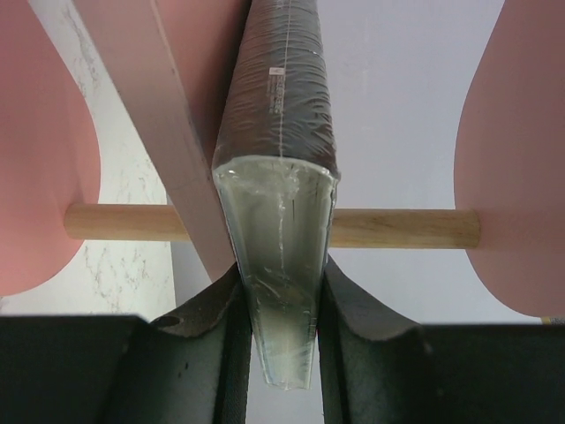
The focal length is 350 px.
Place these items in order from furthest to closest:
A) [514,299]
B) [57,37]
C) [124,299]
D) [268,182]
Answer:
[124,299] > [57,37] > [514,299] > [268,182]

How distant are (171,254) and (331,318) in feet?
1.71

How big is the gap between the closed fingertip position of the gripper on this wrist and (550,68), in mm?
174

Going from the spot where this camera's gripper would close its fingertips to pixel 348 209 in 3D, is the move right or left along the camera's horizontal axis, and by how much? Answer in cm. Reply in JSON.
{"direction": "right", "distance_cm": 4.8}

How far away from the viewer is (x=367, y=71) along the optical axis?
51.2 centimetres

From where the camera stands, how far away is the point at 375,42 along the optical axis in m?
0.50

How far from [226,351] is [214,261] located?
65mm

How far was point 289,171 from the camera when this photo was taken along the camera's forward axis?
7.3cm

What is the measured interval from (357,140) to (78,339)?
0.54 m

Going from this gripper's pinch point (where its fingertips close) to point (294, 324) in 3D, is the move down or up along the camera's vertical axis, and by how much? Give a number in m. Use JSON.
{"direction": "down", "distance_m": 0.019}

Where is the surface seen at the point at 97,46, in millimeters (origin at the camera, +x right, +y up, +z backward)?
(-37, 33, -67)

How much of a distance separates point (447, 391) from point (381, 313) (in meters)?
0.05

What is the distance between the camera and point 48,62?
25.0 cm

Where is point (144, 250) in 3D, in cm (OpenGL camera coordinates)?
(-19.2, -5.0, -46.2)

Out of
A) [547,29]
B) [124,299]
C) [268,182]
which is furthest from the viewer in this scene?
[124,299]

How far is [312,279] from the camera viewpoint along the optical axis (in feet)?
0.33

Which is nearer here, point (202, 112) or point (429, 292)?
point (202, 112)

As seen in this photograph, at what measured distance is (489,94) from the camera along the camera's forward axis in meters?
0.24

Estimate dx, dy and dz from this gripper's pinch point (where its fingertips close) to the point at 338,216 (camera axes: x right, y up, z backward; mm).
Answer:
(39, 16, -108)

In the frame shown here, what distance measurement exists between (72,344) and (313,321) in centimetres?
9.0

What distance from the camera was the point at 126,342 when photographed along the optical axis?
3.7 centimetres

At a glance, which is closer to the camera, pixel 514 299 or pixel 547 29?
pixel 547 29

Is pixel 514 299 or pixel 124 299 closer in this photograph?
pixel 514 299

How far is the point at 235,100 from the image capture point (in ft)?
0.29

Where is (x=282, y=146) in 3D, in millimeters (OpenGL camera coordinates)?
(-1, 14, -73)

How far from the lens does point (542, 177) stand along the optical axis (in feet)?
0.61

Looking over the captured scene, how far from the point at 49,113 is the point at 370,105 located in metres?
0.42
